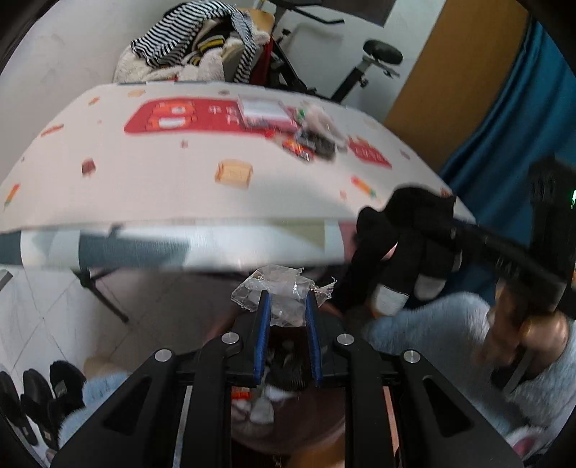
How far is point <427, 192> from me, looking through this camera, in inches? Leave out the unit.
6.4
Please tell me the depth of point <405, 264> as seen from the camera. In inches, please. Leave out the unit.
6.2
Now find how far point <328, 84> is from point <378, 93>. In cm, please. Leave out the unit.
31.8
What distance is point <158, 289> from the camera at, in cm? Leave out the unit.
59.6
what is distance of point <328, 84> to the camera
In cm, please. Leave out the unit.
111.7
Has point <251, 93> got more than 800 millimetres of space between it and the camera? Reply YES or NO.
NO
